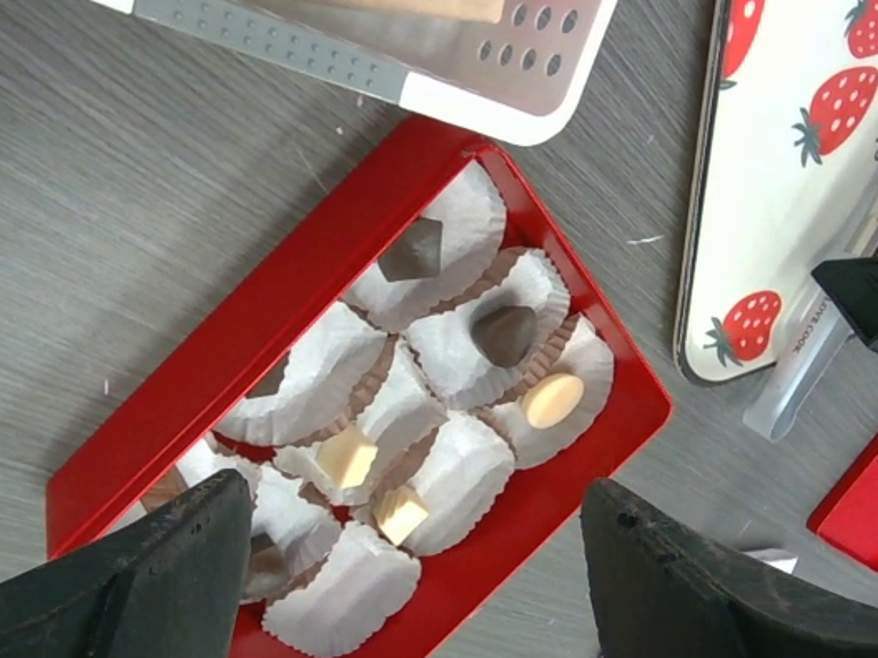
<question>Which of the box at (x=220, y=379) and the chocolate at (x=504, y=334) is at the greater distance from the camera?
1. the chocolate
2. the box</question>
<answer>1</answer>
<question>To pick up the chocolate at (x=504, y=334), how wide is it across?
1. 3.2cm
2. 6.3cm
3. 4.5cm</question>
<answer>1</answer>
